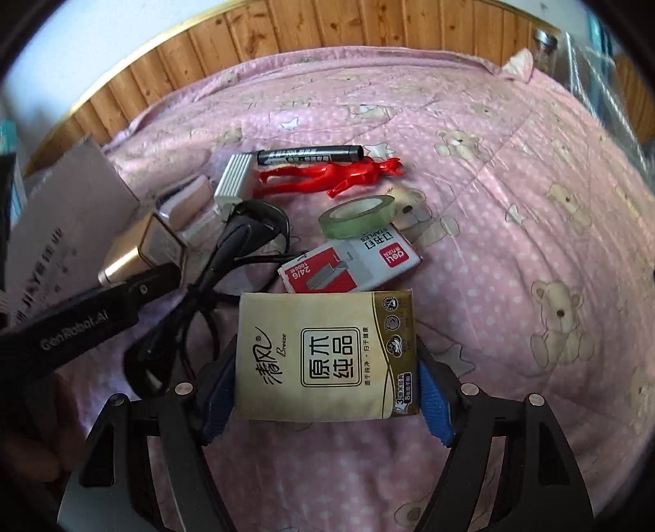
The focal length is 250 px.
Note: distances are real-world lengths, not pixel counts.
[request] Measure the point at column 322, row 60 to the point at column 196, row 213, straight line. Round it.
[reply] Approx. 46 cm.
[request] What's the z-distance of the point at column 428, row 324 from the camera? Round it.
[reply] Approx. 13 cm.
[request] From this vantage point, how far off is the point at column 322, row 60? Round it.
[reply] Approx. 41 cm.
[request] Need depth of the point at column 119, row 355 from the camera. Round it.
[reply] Approx. 14 cm.
[request] What distance separates the point at column 540, row 282 from the camera? Round it.
[reply] Approx. 12 cm.
[request] what depth is the point at column 355, row 417 at
Round it.
[reply] Approx. 8 cm.
[request] Which of the point at column 216, row 295 and the point at column 196, row 213 is at the greater distance from the camera?
[reply] The point at column 196, row 213.
